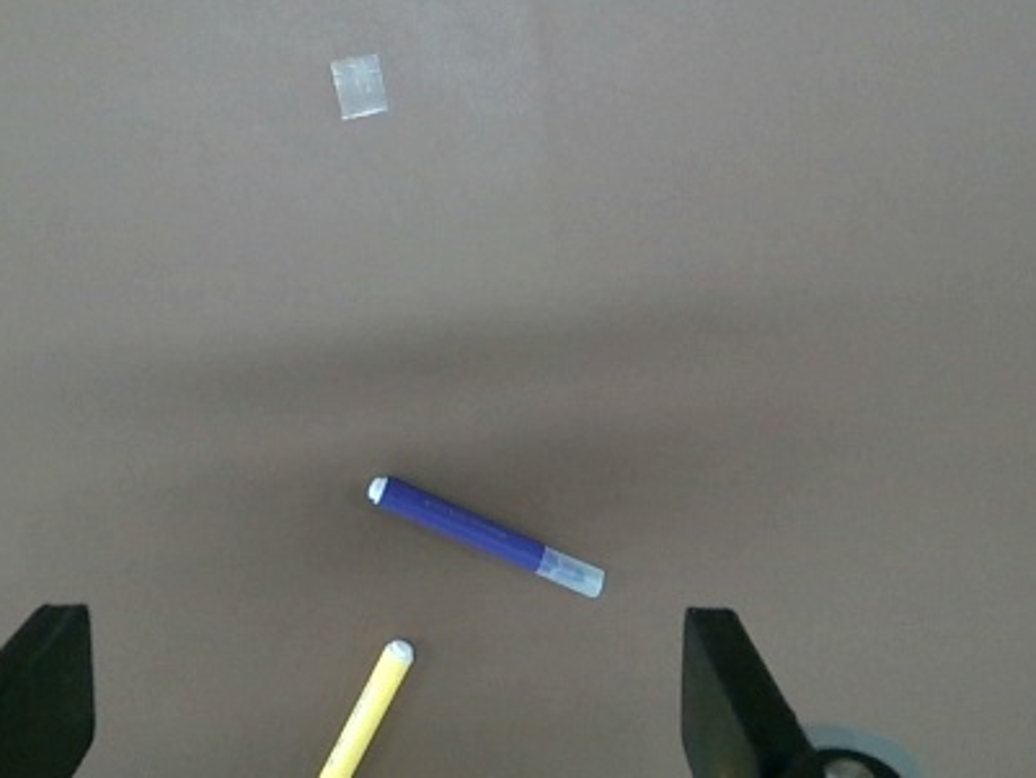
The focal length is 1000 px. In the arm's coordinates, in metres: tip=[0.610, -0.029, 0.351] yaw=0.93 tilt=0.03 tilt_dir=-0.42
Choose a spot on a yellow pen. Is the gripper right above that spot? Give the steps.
Yellow pen: pixel (396, 660)
Going straight down, the gripper lands at: (429, 293)
Offset right in the image ~ -0.022 m
Offset up in the image ~ -0.195 m
Image right, in the arm's axes = (cos(yaw), sin(yaw)) = (cos(0.93), sin(0.93)) = (0.598, 0.802)
Image up, in the arm's axes = (-sin(yaw), cos(yaw)) = (-0.802, 0.598)
Move = offset right * image right + offset up * image up = -0.022 * (0.598, 0.802) + (-0.195) * (-0.802, 0.598) = (0.143, -0.134) m
Goal = tip + move = (0.610, -0.029) + (0.143, -0.134) = (0.753, -0.163) m
Length of the move = sqrt(0.143**2 + (-0.134)**2) = 0.196 m
Lined up (within 0.02 m)? 0.196 >= 0.02, so no
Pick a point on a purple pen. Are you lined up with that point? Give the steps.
Purple pen: pixel (396, 497)
Going straight down, the gripper lands at: (429, 293)
Offset right in the image ~ -0.019 m
Offset up in the image ~ -0.105 m
Image right, in the arm's axes = (cos(yaw), sin(yaw)) = (cos(0.93), sin(0.93)) = (0.598, 0.802)
Image up, in the arm's axes = (-sin(yaw), cos(yaw)) = (-0.802, 0.598)
Move = offset right * image right + offset up * image up = -0.019 * (0.598, 0.802) + (-0.105) * (-0.802, 0.598) = (0.073, -0.078) m
Goal = tip + move = (0.610, -0.029) + (0.073, -0.078) = (0.683, -0.107) m
Length of the move = sqrt(0.073**2 + (-0.078)**2) = 0.107 m
Lined up (within 0.02 m)? 0.107 >= 0.02, so no
